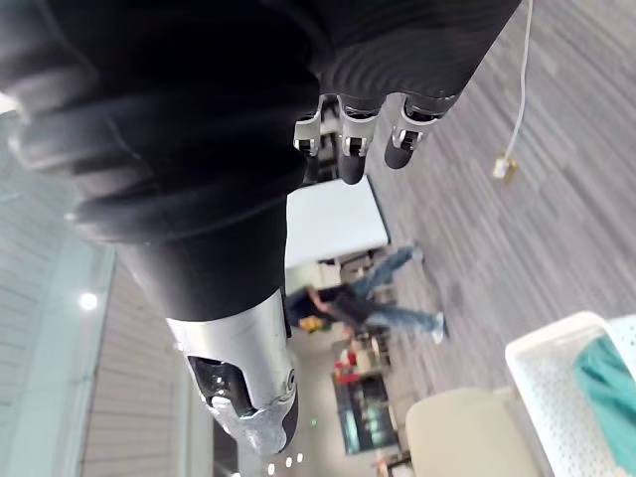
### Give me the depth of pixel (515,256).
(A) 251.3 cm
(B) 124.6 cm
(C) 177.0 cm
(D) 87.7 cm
B

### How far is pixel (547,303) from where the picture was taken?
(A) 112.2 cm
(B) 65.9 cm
A

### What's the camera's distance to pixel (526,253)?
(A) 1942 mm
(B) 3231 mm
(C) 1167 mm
C

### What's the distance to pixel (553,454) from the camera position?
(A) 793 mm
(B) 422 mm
B

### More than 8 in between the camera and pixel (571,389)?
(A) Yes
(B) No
A

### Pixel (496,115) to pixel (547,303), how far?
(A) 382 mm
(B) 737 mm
B

